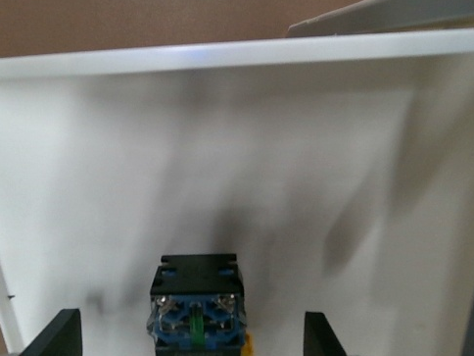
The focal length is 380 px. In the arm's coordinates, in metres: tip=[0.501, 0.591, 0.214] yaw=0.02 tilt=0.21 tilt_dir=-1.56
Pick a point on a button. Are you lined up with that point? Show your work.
Button: at (196, 322)
Where the gripper would land: (195, 319)
Error right in the image: about 0.002 m
Error up in the image: about 0.016 m
Image right, in the arm's axes = (cos(yaw), sin(yaw)) = (cos(0.02), sin(0.02)) = (1.000, 0.020)
Image up, in the arm's axes = (-sin(yaw), cos(yaw)) = (-0.020, 1.000)
Move = error right * image right + error up * image up = 0.002 * (1.000, 0.020) + 0.016 * (-0.020, 1.000) = (0.002, 0.016) m
Target = tip + move = (0.501, 0.591) + (0.002, 0.016) = (0.503, 0.607) m
Length of the move = sqrt(0.002^2 + 0.016^2) = 0.016 m
Lined up (within 0.02 m)? 0.016 < 0.02, so yes
